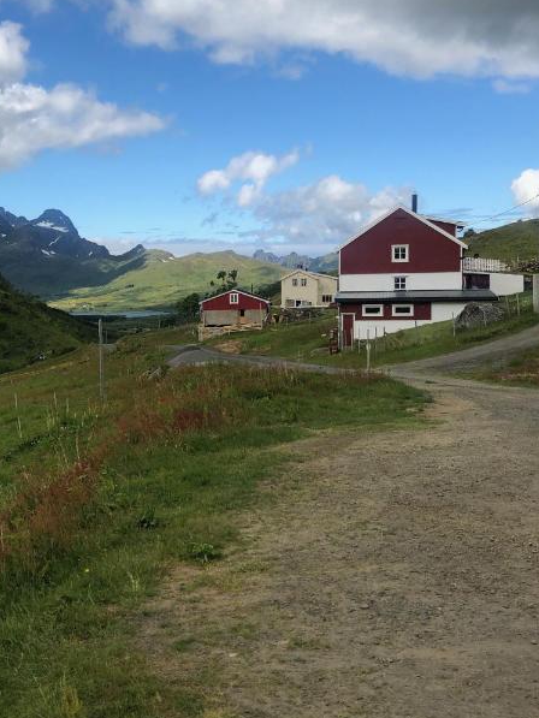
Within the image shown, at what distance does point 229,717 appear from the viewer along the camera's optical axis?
199 inches

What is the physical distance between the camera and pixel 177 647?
621 cm

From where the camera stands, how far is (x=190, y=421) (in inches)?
636

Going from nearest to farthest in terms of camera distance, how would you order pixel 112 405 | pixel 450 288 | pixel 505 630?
1. pixel 505 630
2. pixel 112 405
3. pixel 450 288

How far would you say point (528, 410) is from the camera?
781 inches

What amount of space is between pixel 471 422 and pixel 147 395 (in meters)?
10.4

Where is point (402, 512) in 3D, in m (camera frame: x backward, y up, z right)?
(-10.13, -2.22, 1.92)

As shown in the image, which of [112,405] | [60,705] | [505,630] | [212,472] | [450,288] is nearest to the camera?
[60,705]

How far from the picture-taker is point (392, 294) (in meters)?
59.1

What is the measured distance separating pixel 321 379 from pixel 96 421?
7357 millimetres

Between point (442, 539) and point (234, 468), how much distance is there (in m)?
4.83

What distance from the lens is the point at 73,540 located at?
30.5 ft

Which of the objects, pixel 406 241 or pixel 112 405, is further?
pixel 406 241

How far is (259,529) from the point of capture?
9.60 metres

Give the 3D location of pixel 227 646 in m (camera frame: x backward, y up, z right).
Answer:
(-6.23, -2.55, -0.37)

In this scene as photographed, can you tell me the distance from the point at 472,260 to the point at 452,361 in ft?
80.5

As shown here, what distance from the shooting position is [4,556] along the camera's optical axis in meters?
8.88

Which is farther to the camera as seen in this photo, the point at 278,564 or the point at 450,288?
the point at 450,288

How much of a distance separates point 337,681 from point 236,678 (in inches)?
31.7

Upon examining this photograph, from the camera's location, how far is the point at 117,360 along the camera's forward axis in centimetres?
6582

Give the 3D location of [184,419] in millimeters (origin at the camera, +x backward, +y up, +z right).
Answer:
(-16238, -1402, -1978)

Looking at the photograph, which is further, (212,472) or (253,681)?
(212,472)

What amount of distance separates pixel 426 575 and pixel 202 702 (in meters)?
3.38
